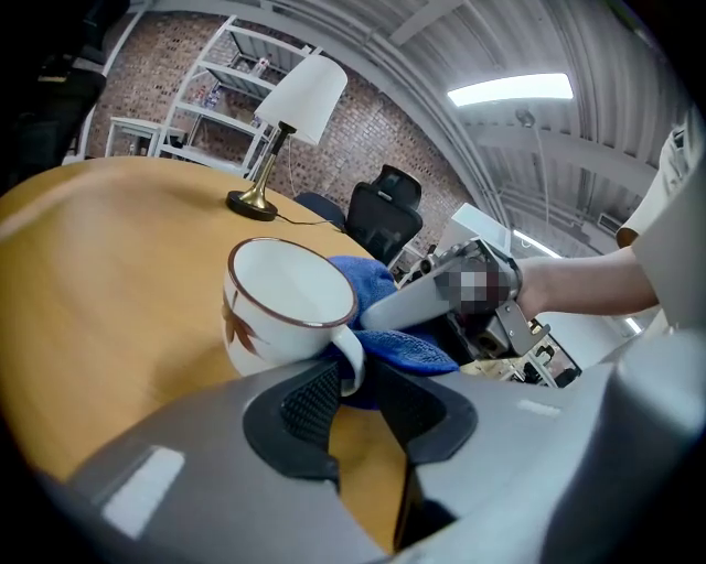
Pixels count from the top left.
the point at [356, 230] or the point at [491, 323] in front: The point at [491, 323]
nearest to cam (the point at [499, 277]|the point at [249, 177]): The point at [499, 277]
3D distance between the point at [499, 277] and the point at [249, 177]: 2239 millimeters
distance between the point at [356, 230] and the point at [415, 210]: 398 millimeters
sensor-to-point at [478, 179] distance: 2509 millimeters
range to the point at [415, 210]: 861 millimeters
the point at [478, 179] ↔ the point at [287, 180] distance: 3365 millimeters
